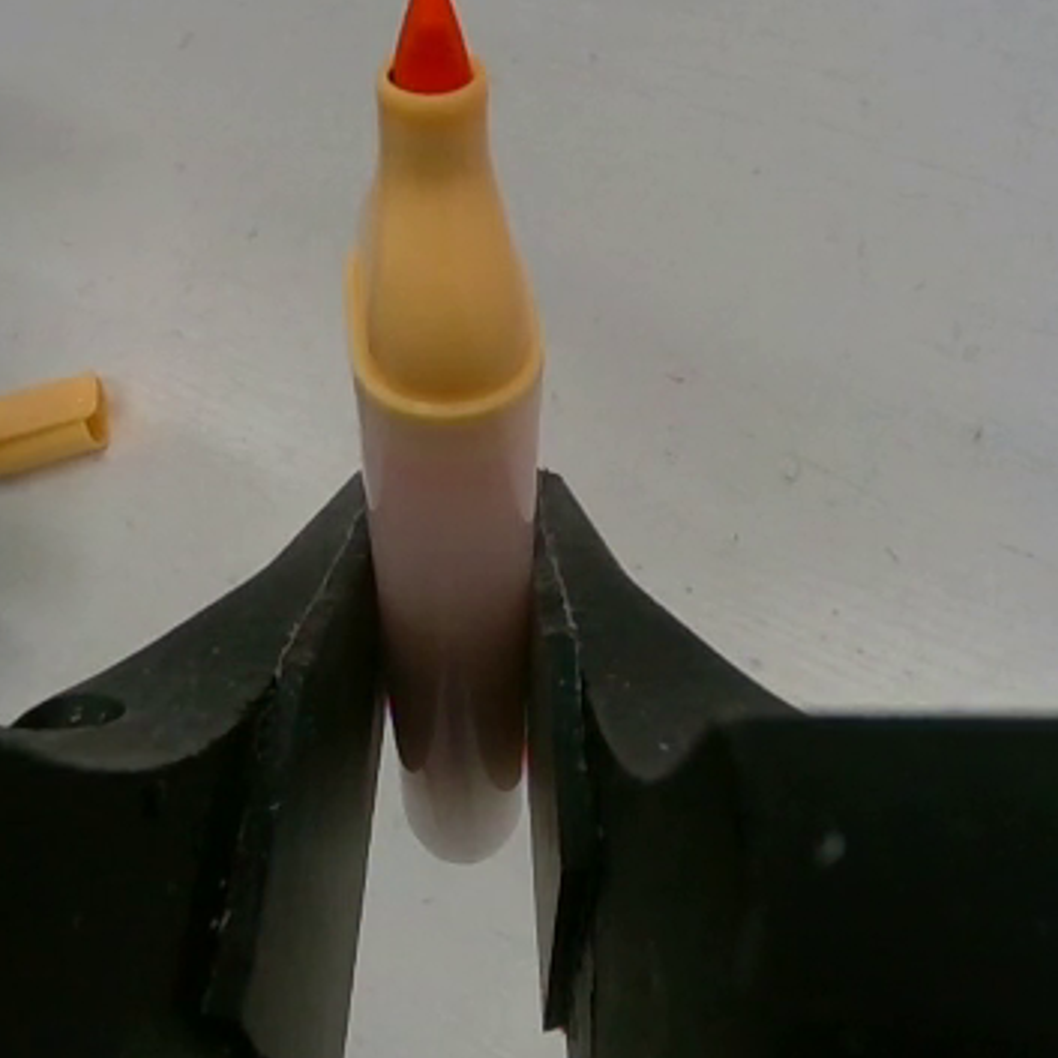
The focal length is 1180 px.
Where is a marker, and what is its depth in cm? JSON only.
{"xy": [445, 337], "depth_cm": 8.4}
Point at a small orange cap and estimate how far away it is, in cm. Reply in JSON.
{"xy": [433, 55], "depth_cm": 7.4}
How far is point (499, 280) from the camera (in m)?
0.084
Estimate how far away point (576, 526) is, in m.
0.123
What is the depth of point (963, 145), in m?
0.328
